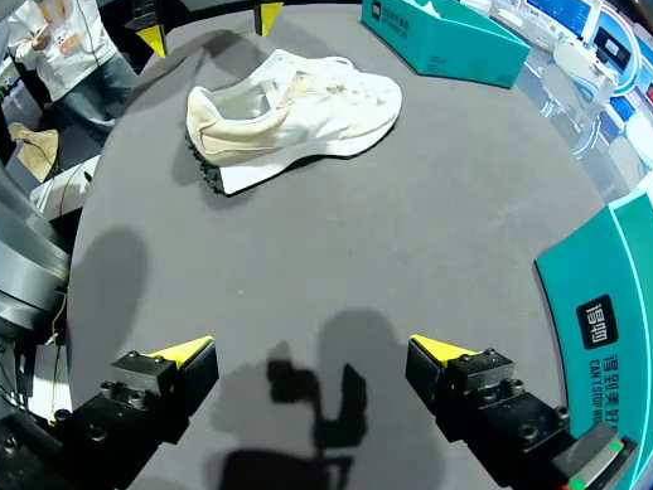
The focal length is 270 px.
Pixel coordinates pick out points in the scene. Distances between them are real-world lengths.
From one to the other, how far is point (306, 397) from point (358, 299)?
0.341 feet

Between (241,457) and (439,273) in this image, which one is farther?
(439,273)

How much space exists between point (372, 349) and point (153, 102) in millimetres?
552

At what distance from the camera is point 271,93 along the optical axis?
24.1cm

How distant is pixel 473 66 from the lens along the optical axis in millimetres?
419

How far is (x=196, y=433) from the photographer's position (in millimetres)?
182

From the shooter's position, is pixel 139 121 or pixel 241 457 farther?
pixel 139 121

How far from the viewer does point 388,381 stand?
0.217 m

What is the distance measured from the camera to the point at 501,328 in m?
0.239

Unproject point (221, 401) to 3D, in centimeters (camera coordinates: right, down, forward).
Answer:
(-9.4, 14.3, 20.0)

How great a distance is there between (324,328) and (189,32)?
94.3 centimetres

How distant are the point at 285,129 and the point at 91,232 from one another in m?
0.301

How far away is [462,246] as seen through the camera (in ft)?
0.914

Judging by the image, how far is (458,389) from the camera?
0.071 m

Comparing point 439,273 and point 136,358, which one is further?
point 439,273

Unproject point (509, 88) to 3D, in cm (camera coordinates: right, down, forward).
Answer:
(48.0, -40.0, 47.9)

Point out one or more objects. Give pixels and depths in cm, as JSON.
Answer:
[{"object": "shoe", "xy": [294, 113], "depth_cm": 24.5}]

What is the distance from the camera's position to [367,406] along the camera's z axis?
20.6 centimetres
